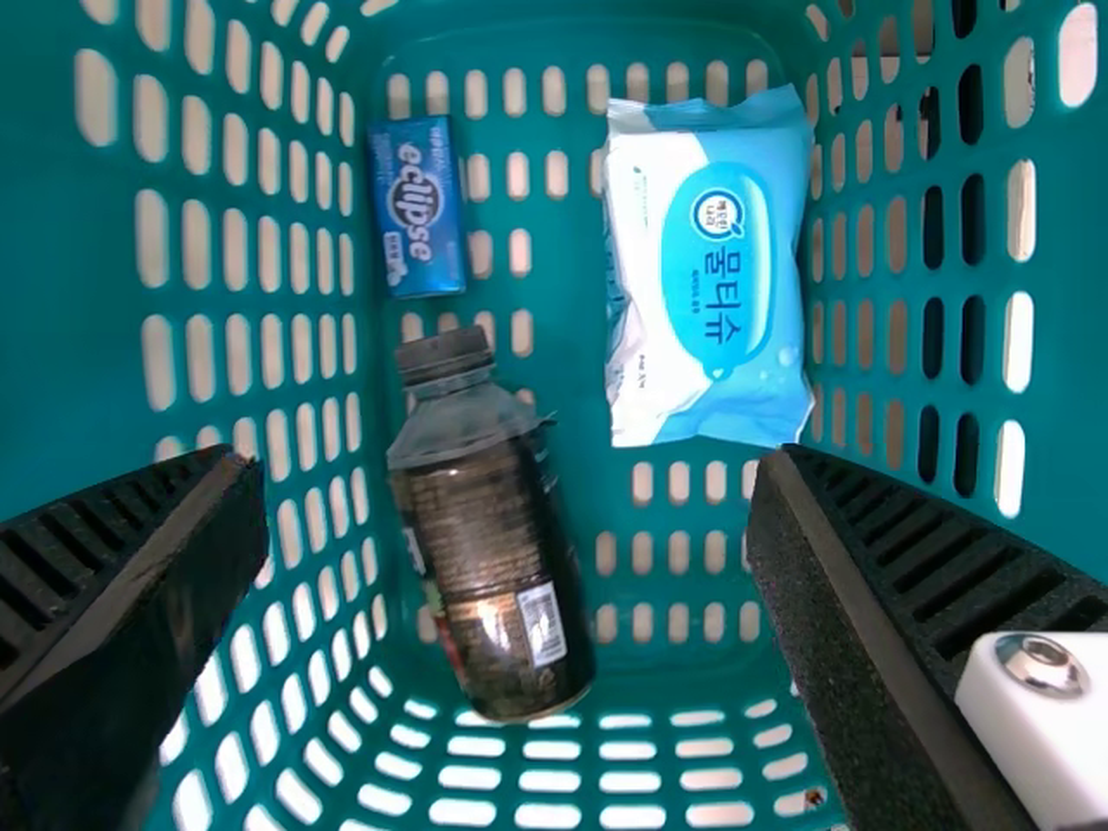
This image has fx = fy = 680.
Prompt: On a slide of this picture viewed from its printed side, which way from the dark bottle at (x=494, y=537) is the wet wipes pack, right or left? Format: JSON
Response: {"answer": "right"}

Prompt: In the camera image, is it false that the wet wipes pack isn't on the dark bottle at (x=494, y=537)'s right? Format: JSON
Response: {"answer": "yes"}

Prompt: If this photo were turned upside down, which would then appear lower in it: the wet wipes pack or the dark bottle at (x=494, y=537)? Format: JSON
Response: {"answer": "the wet wipes pack"}

